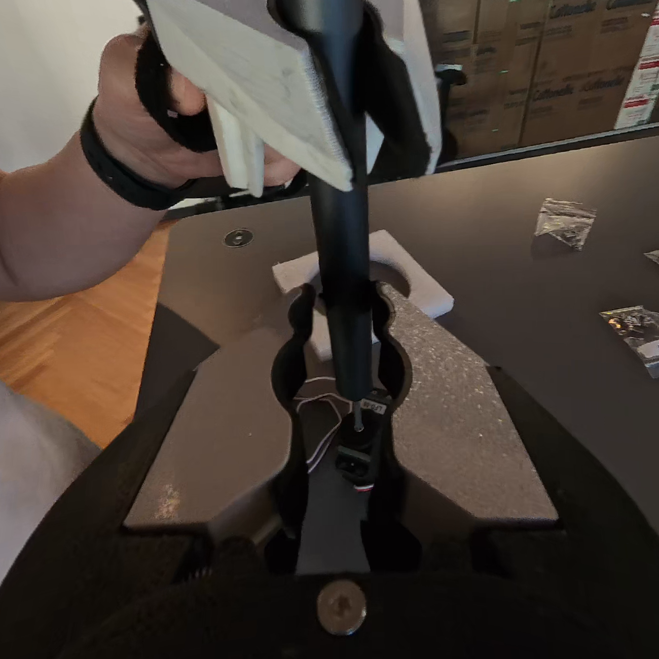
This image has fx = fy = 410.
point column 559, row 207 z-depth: 41cm
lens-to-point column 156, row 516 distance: 7cm
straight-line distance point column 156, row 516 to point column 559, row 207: 46cm
